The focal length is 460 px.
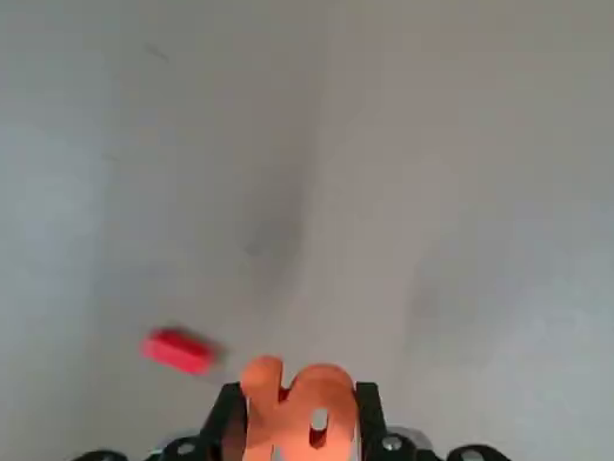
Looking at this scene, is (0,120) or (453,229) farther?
(0,120)

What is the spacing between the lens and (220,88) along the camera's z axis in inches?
8.49

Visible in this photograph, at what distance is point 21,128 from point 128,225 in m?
0.07

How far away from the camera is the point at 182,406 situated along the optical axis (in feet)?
0.83

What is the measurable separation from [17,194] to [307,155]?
0.502 ft

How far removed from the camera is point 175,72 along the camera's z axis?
217 millimetres

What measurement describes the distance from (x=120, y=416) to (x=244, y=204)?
14.4cm

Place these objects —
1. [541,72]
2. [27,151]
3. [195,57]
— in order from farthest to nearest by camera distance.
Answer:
[27,151] > [195,57] > [541,72]

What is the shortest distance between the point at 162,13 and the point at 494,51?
5.91 inches

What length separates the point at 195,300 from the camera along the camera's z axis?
238 millimetres

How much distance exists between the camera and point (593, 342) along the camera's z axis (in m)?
0.21

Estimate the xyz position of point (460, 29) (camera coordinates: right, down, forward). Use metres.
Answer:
(0.067, -0.087, 0.196)

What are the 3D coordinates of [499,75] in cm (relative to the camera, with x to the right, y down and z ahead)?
(8.5, -6.8, 19.7)

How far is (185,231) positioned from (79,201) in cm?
5.7

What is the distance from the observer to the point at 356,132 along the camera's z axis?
21.1 cm

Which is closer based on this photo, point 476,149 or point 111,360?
point 476,149

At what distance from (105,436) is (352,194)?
199 millimetres

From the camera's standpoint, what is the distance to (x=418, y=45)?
20.0cm

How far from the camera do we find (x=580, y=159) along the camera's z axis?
19.8 cm

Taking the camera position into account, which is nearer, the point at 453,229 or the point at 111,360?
the point at 453,229

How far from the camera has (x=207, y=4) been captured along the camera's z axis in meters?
0.21

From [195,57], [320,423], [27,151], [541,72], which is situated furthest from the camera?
[27,151]

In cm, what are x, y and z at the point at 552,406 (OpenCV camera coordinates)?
(12.5, 8.9, 22.2)
